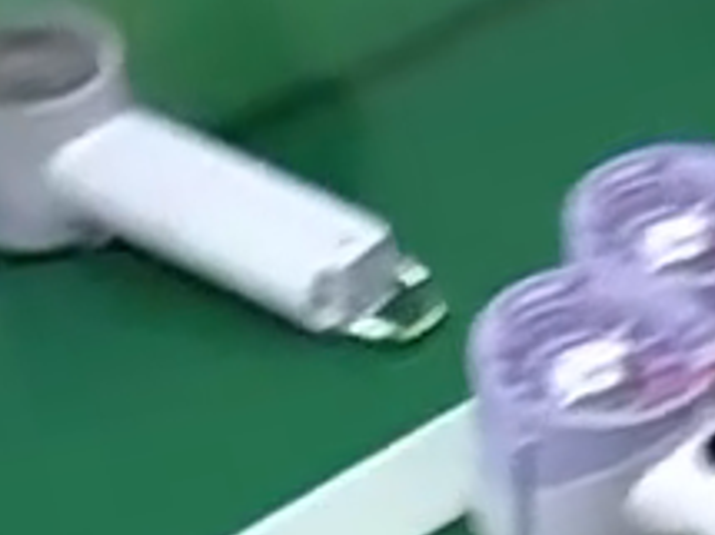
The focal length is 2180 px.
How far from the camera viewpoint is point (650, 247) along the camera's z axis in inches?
24.32

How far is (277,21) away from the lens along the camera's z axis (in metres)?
1.519

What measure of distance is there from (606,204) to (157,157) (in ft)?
0.554

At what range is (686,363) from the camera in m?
0.573

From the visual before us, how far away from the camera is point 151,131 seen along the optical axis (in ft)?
2.390

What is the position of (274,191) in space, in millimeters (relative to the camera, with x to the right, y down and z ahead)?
(-27, -25, 712)

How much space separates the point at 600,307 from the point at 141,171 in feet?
0.652

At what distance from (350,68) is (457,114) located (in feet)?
0.286

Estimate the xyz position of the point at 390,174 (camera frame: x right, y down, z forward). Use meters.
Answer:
(0.024, -0.067, 1.575)

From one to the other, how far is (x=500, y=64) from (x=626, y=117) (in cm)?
10.2

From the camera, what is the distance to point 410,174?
5.182 feet

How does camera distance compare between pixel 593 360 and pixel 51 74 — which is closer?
pixel 593 360

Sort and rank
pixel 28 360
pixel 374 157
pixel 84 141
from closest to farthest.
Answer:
pixel 84 141, pixel 28 360, pixel 374 157

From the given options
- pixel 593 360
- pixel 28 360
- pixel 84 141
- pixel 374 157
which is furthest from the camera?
pixel 374 157

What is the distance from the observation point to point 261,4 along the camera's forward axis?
151.5 centimetres

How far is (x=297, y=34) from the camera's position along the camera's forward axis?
1.524 meters

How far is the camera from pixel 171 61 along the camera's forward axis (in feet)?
4.917

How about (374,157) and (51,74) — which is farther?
(374,157)

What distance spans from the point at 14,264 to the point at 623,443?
320mm

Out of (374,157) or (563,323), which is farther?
(374,157)

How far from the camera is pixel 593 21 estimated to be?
62.42 inches

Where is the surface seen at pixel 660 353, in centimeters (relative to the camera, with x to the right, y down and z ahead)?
(8.0, 2.3, 57.6)

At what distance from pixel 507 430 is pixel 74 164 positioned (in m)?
0.235
